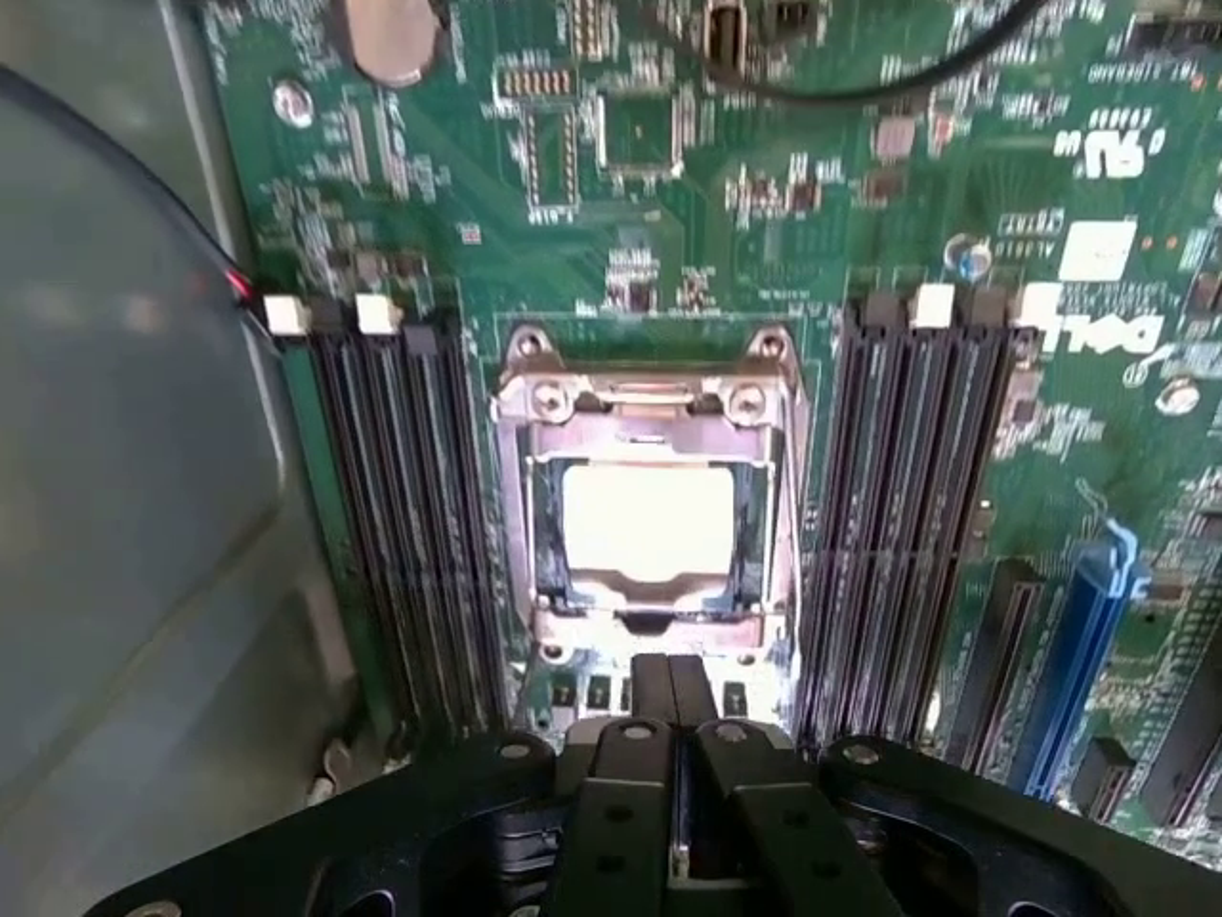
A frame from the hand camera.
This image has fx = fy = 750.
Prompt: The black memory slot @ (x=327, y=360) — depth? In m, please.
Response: 0.179 metres

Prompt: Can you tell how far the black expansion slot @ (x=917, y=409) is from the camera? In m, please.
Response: 0.174 metres

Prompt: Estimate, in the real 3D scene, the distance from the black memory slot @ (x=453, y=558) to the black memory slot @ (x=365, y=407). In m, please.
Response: 0.050 metres

